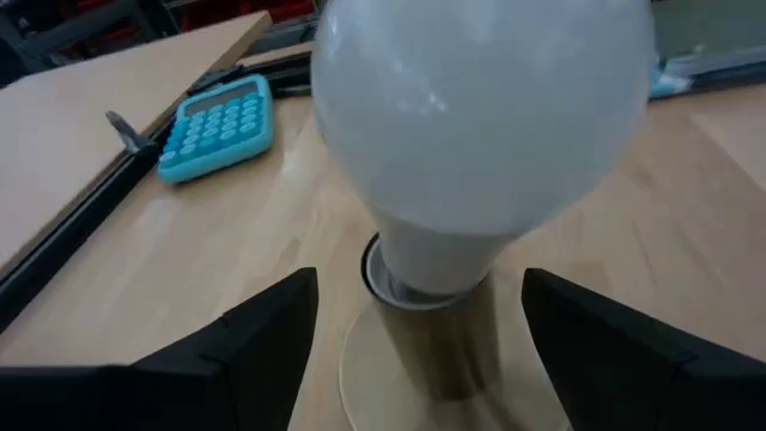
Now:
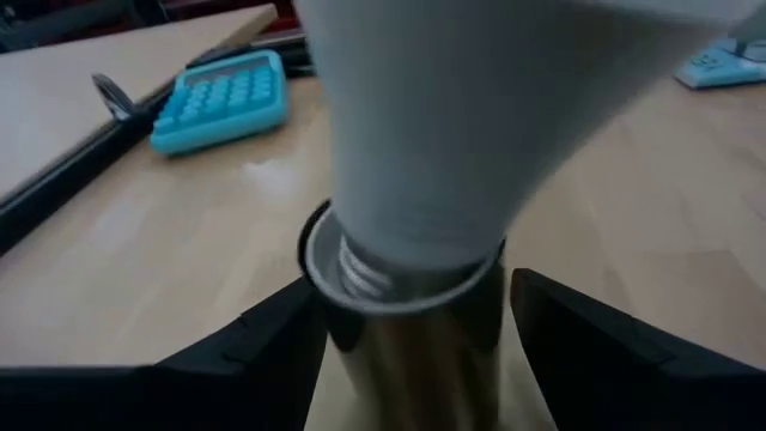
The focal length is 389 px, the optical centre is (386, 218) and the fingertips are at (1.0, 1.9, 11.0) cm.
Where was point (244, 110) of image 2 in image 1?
[235, 142]
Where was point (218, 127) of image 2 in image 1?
[213, 158]
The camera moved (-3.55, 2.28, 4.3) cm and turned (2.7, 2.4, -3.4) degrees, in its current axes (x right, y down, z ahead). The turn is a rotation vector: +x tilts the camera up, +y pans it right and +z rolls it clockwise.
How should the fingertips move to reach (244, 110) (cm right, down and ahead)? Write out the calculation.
Same point in image 1: (235, 142)
Lens distortion: small
Without the rotation = (235, 142) rotated by (-2.7, -2.4, 3.4) degrees = (222, 150)
Parallax in y = 150 - 110 = 40 px
Pixels from centre = 150 - 218 = -68 px
Depth = (focal length * move down - pixels from centre * move ahead) / parallax = (389 * 2.28 - (-68) * 4.3) / 40 = (886.92 - (-292.4)) / 40 = 1179.32 / 40 = 29.5 cm
Right of the camera = (x - centre x) * depth / focal length = (244 - 386) * 29.5 / 389 = -10.8 cm
Down from the camera = (y - centre y) * depth / focal length = (110 - 218) * 29.5 / 389 = -8.2 cm
From the fingertips = (right, down, depth) - fingertips = (-10.8, -8.2, 29.5) - (1.0, 1.9, 11.0) = (-11.8, -10.1, 18.5) cm
Between the fingers? no
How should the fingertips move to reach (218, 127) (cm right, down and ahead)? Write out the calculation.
Same point in image 1: (213, 158)
Lens distortion: small
Without the rotation = (213, 158) rotated by (-2.7, -2.4, 3.4) degrees = (198, 165)
Parallax in y = 165 - 127 = 38 px
Pixels from centre = 165 - 218 = -53 px
Depth = (focal length * move down - pixels from centre * move ahead) / parallax = (389 * 2.28 - (-53) * 4.3) / 38 = (886.92 - (-227.9)) / 38 = 1114.82 / 38 = 29.3 cm
Right of the camera = (x - centre x) * depth / focal length = (218 - 386) * 29.3 / 389 = -12.7 cm
Down from the camera = (y - centre y) * depth / focal length = (127 - 218) * 29.3 / 389 = -6.9 cm
From the fingertips = (right, down, depth) - fingertips = (-12.7, -6.9, 29.3) - (1.0, 1.9, 11.0) = (-13.7, -8.8, 18.3) cm
Between the fingers? no
